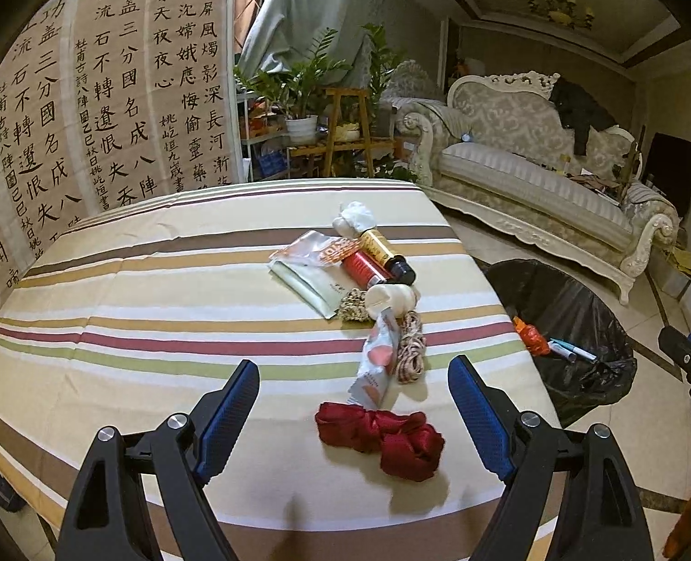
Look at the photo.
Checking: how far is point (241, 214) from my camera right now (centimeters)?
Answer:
35.2
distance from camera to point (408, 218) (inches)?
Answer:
13.5
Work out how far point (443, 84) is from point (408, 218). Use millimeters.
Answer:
4865
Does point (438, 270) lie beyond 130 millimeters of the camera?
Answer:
yes
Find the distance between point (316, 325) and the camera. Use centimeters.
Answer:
20.7
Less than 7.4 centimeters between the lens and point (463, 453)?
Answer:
no
